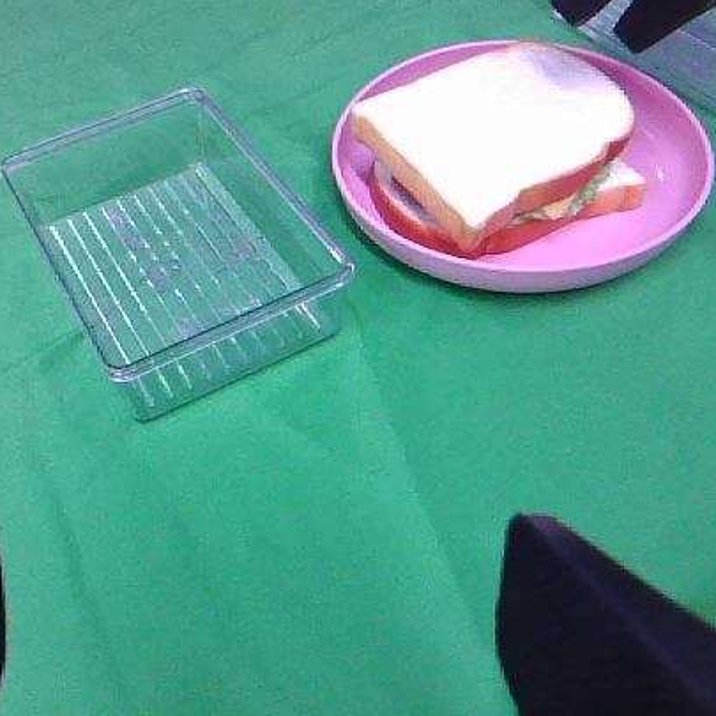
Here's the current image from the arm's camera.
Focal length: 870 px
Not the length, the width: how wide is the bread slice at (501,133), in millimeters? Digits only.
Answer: 135
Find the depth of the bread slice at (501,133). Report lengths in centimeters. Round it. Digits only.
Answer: 49
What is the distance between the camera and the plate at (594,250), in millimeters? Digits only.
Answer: 483
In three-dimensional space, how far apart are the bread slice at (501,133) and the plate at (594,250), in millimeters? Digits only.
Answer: 83
